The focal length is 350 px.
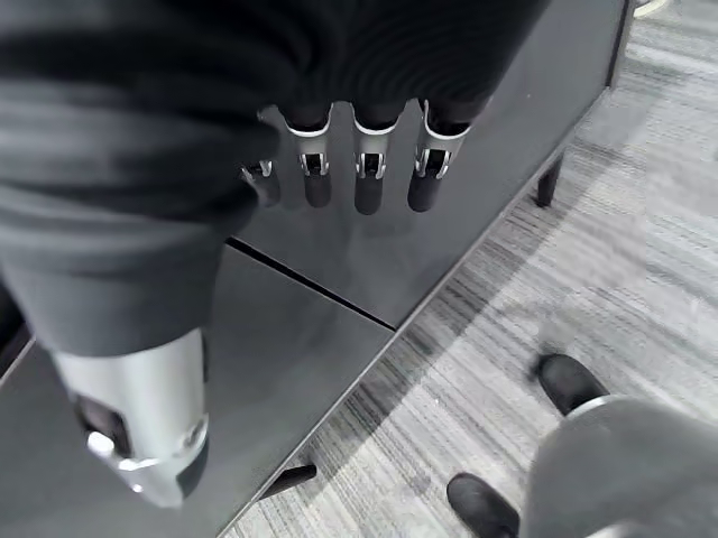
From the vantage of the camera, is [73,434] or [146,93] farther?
[73,434]

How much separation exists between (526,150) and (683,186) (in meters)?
0.36

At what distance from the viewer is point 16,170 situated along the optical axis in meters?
0.05

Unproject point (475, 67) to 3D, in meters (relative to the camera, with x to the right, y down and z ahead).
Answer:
(0.029, -0.047, 0.077)

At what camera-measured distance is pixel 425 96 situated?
83 mm

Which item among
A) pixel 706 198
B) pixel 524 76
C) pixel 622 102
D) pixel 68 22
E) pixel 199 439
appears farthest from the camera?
pixel 622 102

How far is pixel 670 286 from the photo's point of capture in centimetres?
53.0

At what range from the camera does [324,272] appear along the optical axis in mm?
305

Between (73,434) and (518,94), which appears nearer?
(73,434)

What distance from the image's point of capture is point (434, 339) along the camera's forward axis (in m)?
0.65

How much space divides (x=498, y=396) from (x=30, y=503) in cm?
58.2

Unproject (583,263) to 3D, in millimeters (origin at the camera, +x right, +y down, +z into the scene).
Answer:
(401, -35, 588)

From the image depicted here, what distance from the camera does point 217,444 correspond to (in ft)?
1.19

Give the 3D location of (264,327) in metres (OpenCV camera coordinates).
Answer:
(-0.066, 0.036, 0.299)

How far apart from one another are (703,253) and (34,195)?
0.75m

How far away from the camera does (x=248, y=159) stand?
0.07m

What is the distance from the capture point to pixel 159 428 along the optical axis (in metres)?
0.07

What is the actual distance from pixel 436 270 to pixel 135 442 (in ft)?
1.38

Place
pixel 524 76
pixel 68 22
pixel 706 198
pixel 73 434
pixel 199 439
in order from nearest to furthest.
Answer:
1. pixel 68 22
2. pixel 199 439
3. pixel 73 434
4. pixel 524 76
5. pixel 706 198

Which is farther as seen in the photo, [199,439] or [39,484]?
[39,484]

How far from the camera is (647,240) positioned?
56.2 cm

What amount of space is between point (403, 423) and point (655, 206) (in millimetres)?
548

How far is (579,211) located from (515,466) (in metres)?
0.44
